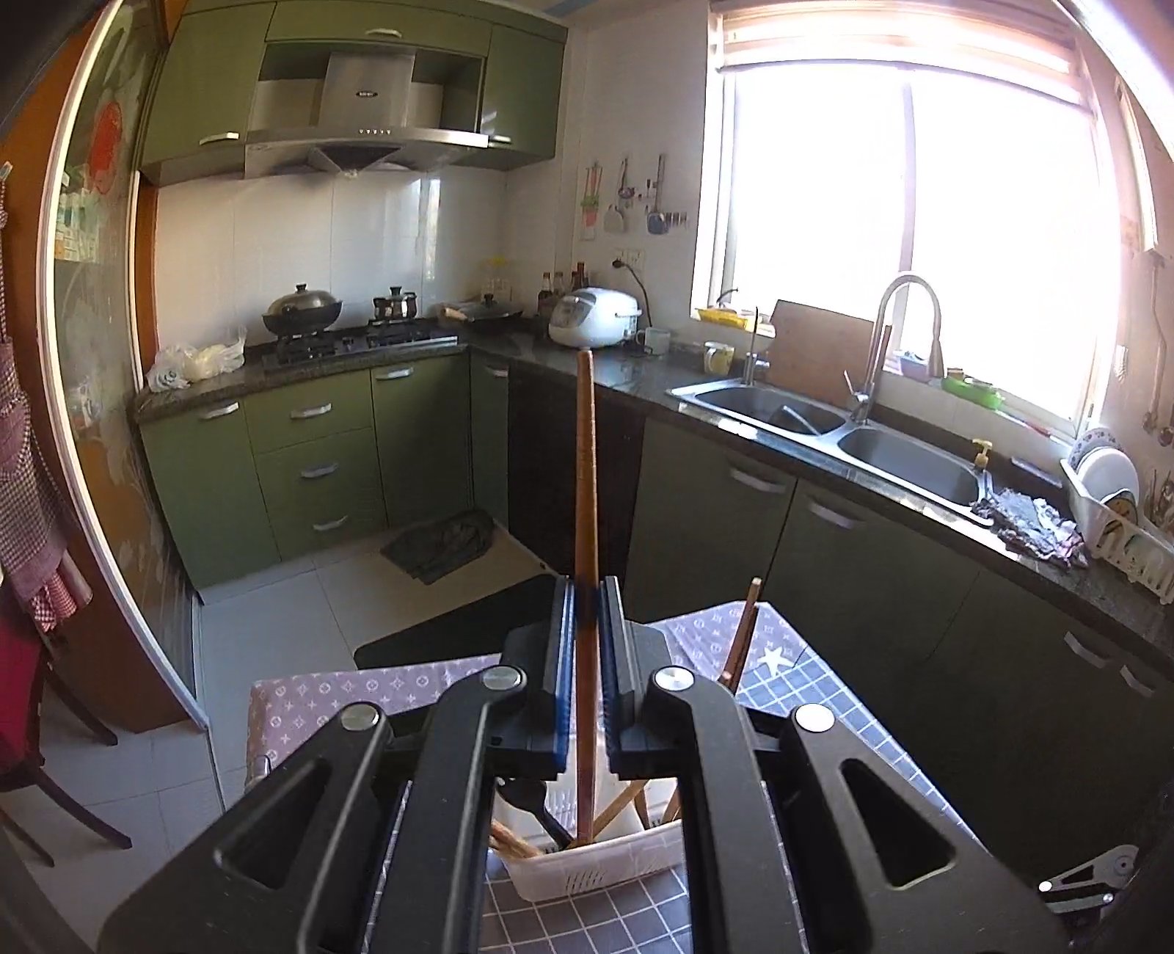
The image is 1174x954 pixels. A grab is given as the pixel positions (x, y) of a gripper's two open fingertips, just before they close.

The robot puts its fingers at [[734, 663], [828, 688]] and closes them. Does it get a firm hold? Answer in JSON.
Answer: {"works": false, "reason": "misses"}

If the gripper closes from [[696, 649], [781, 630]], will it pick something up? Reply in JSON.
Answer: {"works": true}

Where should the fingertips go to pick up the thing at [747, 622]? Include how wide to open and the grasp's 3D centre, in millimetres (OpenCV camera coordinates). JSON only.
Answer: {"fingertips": [[713, 632], [768, 645]], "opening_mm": 31, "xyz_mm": [81, 81, 213]}

